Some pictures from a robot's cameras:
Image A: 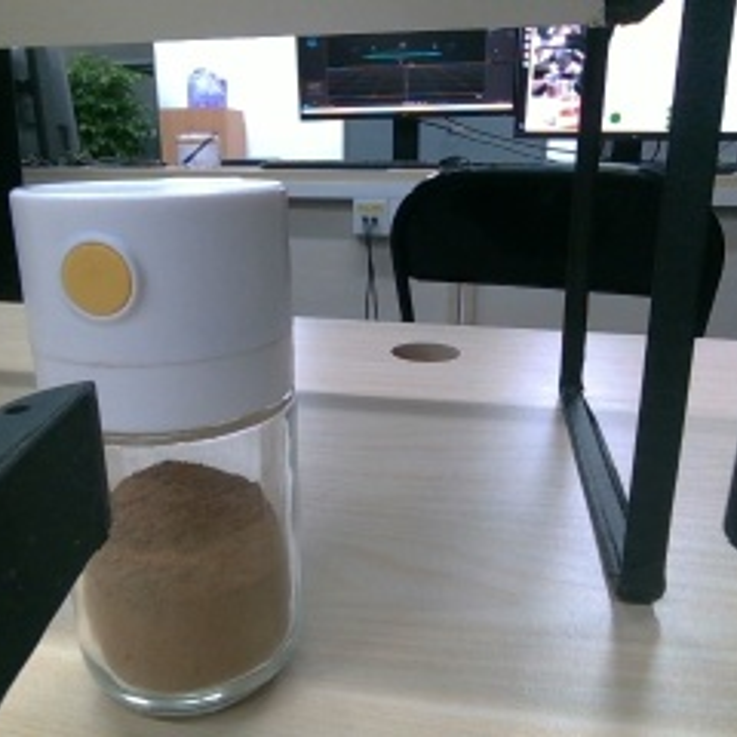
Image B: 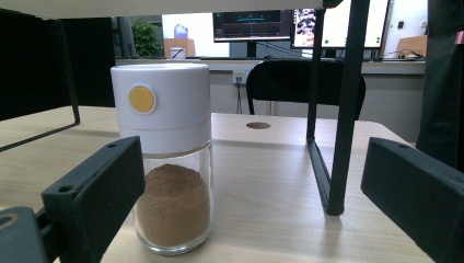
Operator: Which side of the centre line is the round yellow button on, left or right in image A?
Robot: left
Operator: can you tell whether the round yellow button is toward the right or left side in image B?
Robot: left
